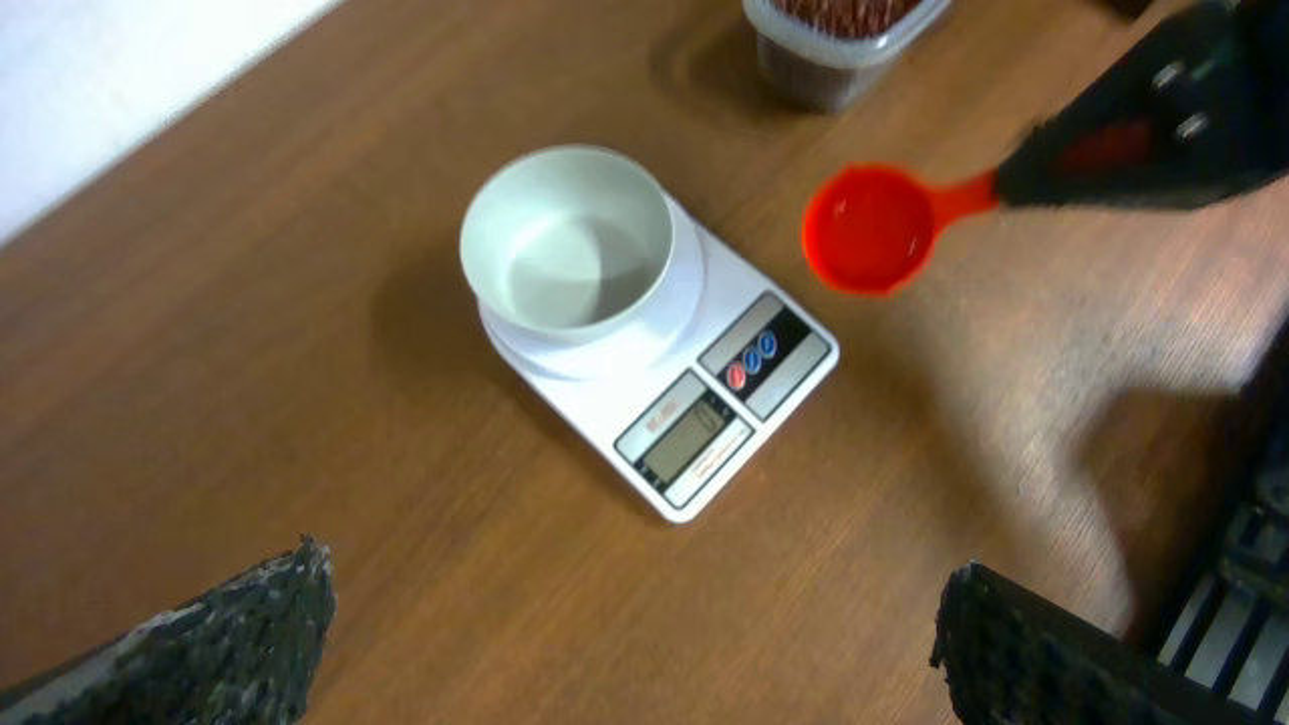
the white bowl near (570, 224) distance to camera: 41 centimeters.
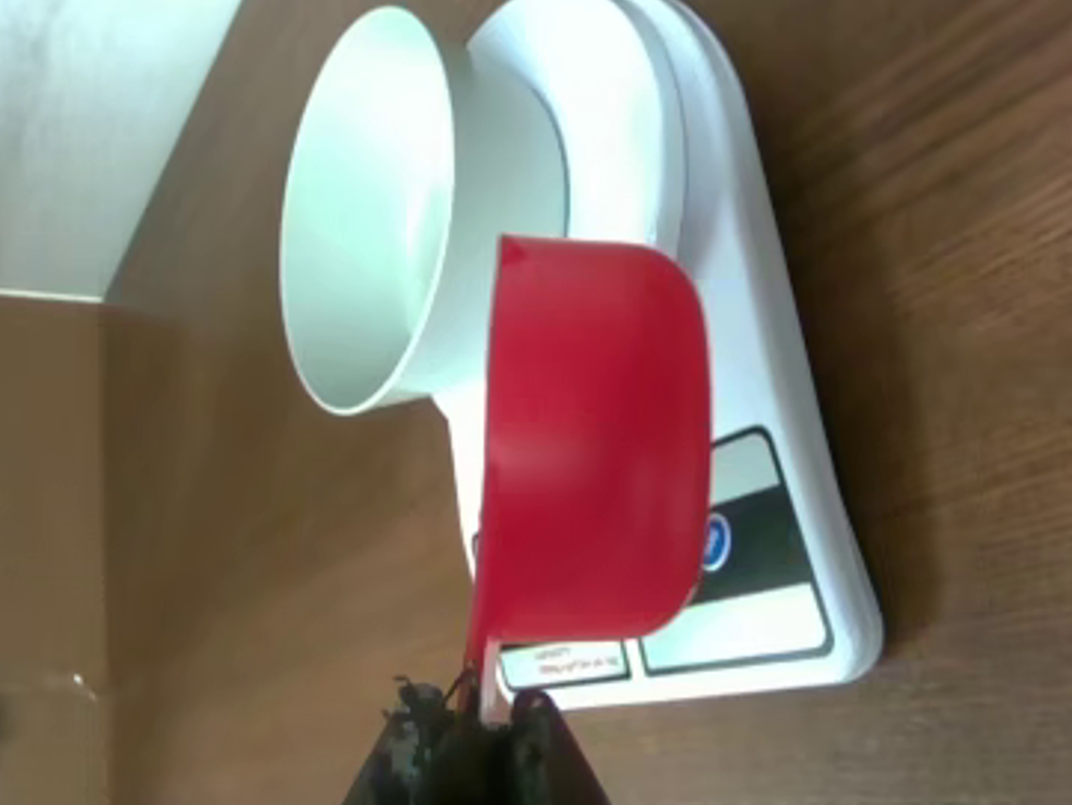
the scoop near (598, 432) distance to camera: 11 centimeters.
